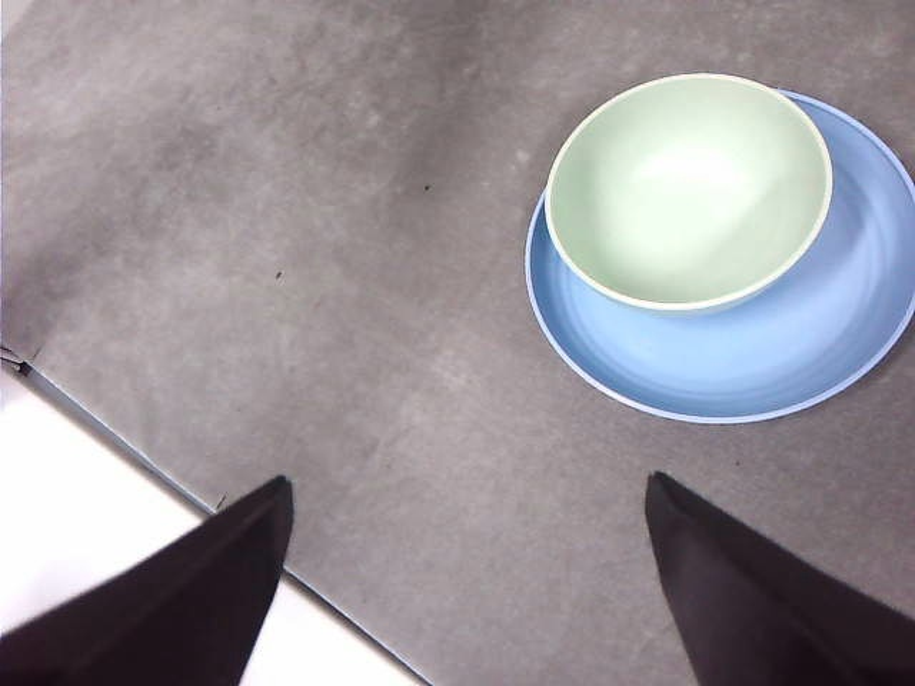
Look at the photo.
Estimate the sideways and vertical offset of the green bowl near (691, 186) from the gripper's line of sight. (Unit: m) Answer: right by 0.134 meters, then up by 0.018 meters
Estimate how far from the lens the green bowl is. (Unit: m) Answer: 0.390 meters
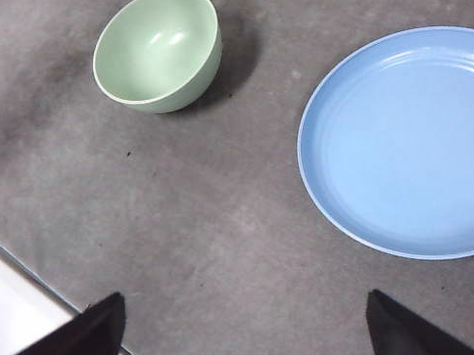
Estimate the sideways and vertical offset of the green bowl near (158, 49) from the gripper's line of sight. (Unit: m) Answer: left by 0.097 meters, then up by 0.051 meters
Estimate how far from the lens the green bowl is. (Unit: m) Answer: 0.489 meters
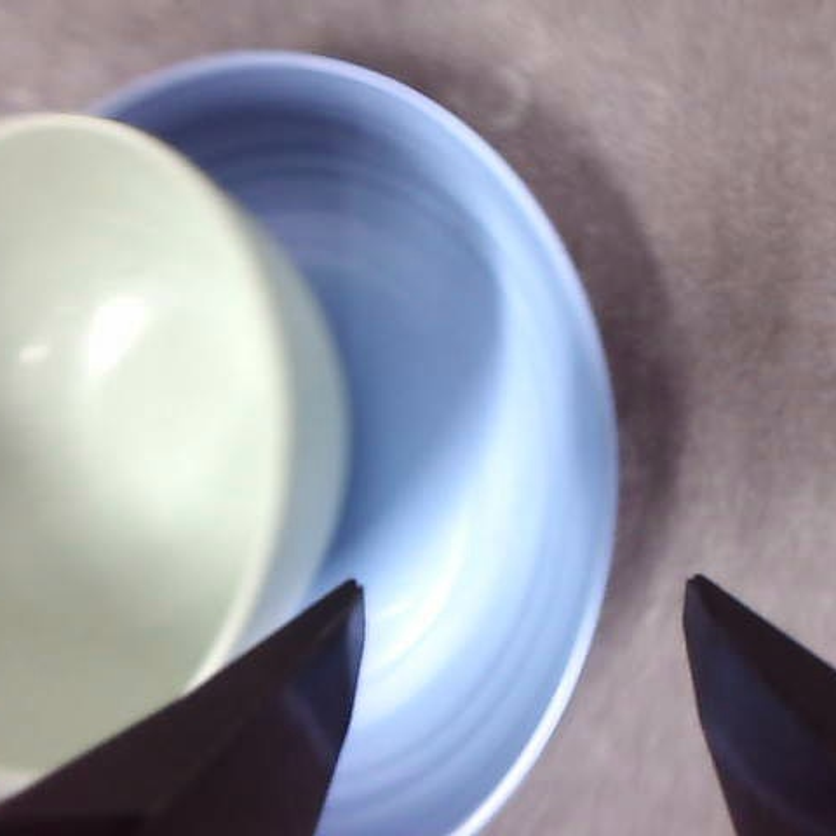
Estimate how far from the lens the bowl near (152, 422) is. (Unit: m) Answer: 0.225 meters
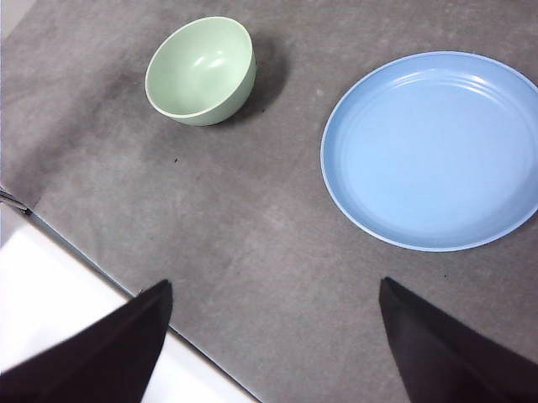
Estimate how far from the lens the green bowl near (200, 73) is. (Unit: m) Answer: 0.489 meters
